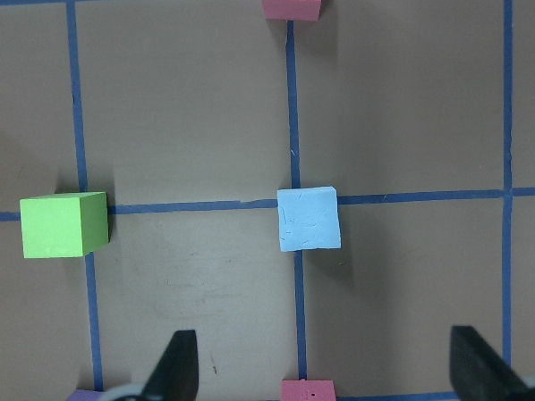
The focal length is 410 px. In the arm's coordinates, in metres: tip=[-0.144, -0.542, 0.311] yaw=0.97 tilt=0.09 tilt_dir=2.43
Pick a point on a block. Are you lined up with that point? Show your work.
Block: at (63, 224)
Where the gripper would land: (301, 240)
Gap right in the picture ≈ -0.237 m
Gap up in the picture ≈ 0.022 m
Picture right, in the arm's axes = (cos(yaw), sin(yaw)) = (cos(0.97), sin(0.97)) = (0.565, 0.825)
Picture up, in the arm's axes = (-sin(yaw), cos(yaw)) = (-0.825, 0.565)
Move = gap right * picture right + gap up * picture up = -0.237 * (0.565, 0.825) + 0.022 * (-0.825, 0.565) = (-0.152, -0.183) m
Target = tip + move = (-0.144, -0.542) + (-0.152, -0.183) = (-0.296, -0.725) m
Length of the move = sqrt((-0.152)^2 + (-0.183)^2) = 0.238 m
Lined up (within 0.02 m)? 0.238 >= 0.02, so no
